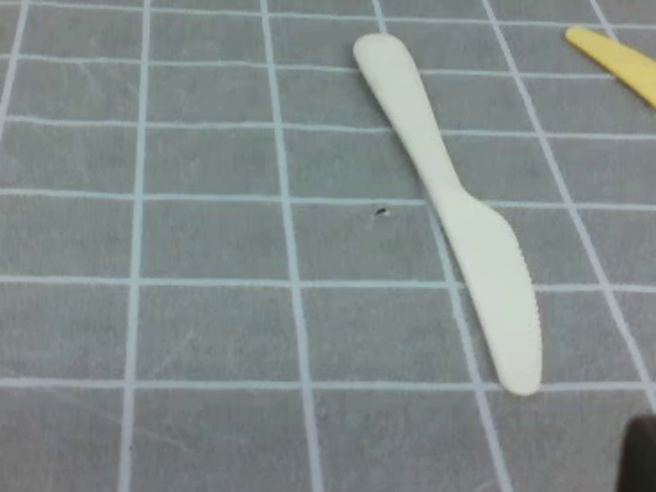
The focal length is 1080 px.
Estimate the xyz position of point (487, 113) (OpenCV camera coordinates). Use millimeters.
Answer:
(60, -50, 411)

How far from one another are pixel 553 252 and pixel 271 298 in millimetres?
97

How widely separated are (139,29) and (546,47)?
0.546 ft

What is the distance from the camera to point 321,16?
1.464ft

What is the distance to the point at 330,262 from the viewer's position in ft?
1.131

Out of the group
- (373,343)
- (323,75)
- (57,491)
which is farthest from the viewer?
(323,75)

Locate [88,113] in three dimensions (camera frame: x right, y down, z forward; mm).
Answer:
(-86, -48, 381)

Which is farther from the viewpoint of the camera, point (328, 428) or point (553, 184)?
point (553, 184)

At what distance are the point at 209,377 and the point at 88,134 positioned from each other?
0.373 feet

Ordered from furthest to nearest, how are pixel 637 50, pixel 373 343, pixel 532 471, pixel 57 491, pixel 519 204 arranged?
pixel 637 50
pixel 519 204
pixel 373 343
pixel 532 471
pixel 57 491

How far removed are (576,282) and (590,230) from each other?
26 mm

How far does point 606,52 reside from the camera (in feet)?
1.461

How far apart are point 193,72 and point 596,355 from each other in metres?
0.181

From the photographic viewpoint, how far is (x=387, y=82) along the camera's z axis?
40.9 centimetres

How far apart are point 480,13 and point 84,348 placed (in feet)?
0.794

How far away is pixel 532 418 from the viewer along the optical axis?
312 mm

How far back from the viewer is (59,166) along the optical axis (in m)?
0.360

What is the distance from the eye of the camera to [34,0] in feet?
1.400

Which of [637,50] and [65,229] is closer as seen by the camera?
[65,229]

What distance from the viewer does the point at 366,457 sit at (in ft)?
0.965

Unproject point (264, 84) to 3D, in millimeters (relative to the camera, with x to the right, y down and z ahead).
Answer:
(-24, -61, 408)

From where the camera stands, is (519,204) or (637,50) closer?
(519,204)

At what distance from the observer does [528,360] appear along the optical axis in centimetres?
32.3
